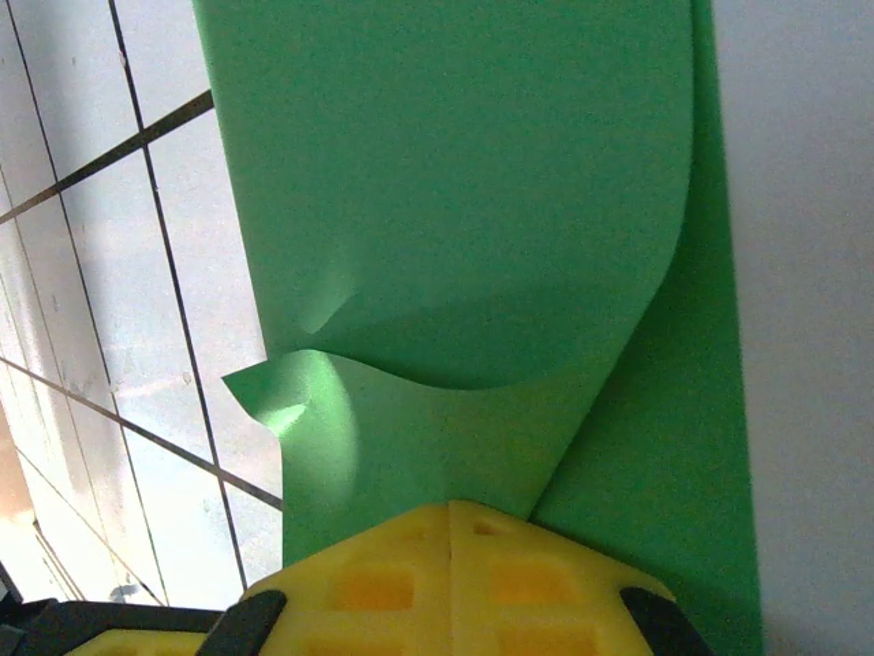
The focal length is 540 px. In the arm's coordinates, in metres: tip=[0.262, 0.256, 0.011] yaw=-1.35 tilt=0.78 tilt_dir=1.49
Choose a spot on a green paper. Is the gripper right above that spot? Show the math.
Green paper: pixel (380, 444)
Going straight down, the gripper lands at: (457, 527)
Gap right in the picture ≈ -0.017 m
Gap up in the picture ≈ 0.012 m
Picture right, in the arm's axes = (cos(yaw), sin(yaw)) = (cos(-1.35), sin(-1.35)) = (0.219, -0.976)
Picture up, in the arm's axes = (-sin(yaw), cos(yaw)) = (0.976, 0.219)
Move = gap right · picture right + gap up · picture up = -0.017 · (0.219, -0.976) + 0.012 · (0.976, 0.219) = (0.008, 0.019) m
Goal = tip + move = (0.262, 0.256) + (0.008, 0.019) = (0.270, 0.275) m
Length of the move = √(0.008² + 0.019²) = 0.021 m
Lined up (within 0.02 m)? 0.021 ≥ 0.02, so no
